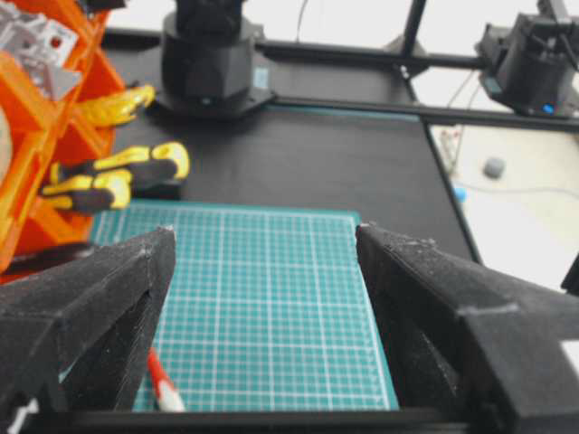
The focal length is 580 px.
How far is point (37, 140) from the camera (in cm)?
32.1
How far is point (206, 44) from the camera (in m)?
0.841
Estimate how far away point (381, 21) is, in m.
2.542
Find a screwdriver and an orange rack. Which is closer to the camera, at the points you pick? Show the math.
Screwdriver: pixel (147, 166), depth ~ 43.2 cm
Orange rack: pixel (51, 131), depth ~ 33.8 cm
Compare the depths: 33.8 < 43.2
Answer: orange rack
